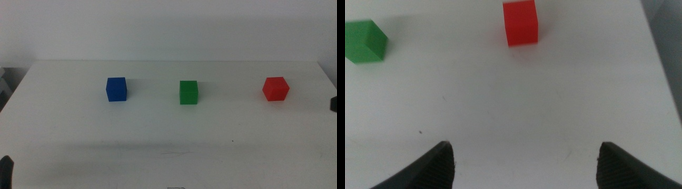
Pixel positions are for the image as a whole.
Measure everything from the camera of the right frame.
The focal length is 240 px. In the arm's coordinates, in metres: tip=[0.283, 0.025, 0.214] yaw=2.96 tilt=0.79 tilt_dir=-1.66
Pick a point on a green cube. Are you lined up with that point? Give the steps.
Green cube: pixel (364, 40)
Where the gripper would land if lowered vertically: (533, 185)
Offset right in the picture: about -0.250 m
Offset up in the picture: about 0.202 m
Picture right, in the arm's axes = (cos(yaw), sin(yaw)) = (cos(2.96), sin(2.96)) = (-0.984, 0.181)
Picture up, in the arm's axes = (-sin(yaw), cos(yaw)) = (-0.181, -0.984)
Move = offset right * picture right + offset up * picture up = -0.250 * (-0.984, 0.181) + 0.202 * (-0.181, -0.984) = (0.209, -0.244) m
New position = tip + move = (0.283, 0.025) + (0.209, -0.244) = (0.492, -0.219) m
Distance to move = sqrt(0.209^2 + (-0.244)^2) = 0.321 m
Lined up (within 0.02 m)? 0.321 >= 0.02, so no
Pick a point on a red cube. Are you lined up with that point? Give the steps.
Red cube: pixel (521, 22)
Where the gripper would land if lowered vertically: (533, 185)
Offset right in the picture: about -0.010 m
Offset up in the picture: about 0.217 m
Picture right, in the arm's axes = (cos(yaw), sin(yaw)) = (cos(2.96), sin(2.96)) = (-0.984, 0.181)
Picture up, in the arm's axes = (-sin(yaw), cos(yaw)) = (-0.181, -0.984)
Move = offset right * picture right + offset up * picture up = -0.010 * (-0.984, 0.181) + 0.217 * (-0.181, -0.984) = (-0.029, -0.215) m
New position = tip + move = (0.283, 0.025) + (-0.029, -0.215) = (0.254, -0.190) m
Distance to move = sqrt((-0.029)^2 + (-0.215)^2) = 0.217 m
Lined up (within 0.02 m)? 0.217 >= 0.02, so no
